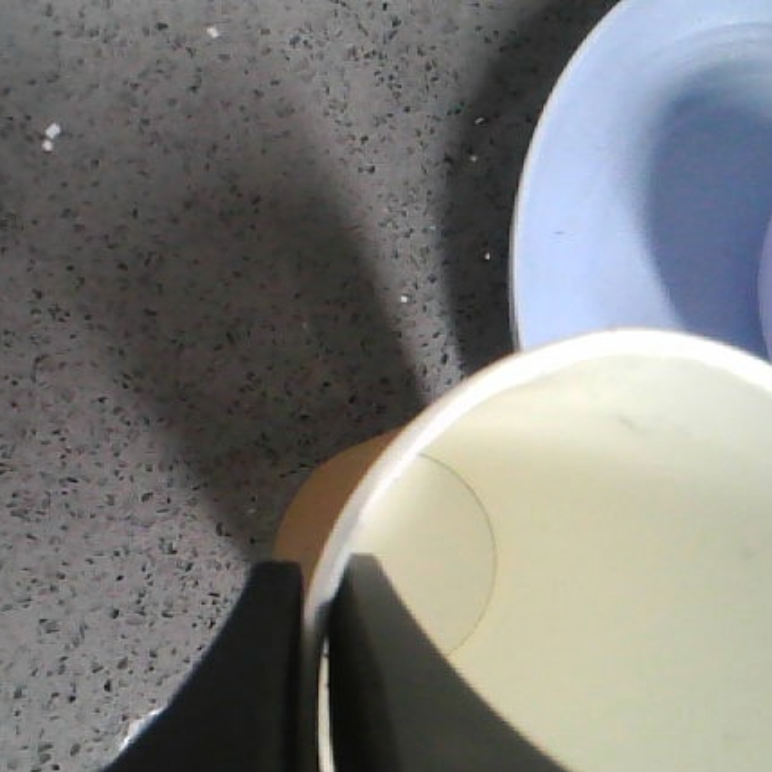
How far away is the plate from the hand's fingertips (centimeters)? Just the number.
21.1
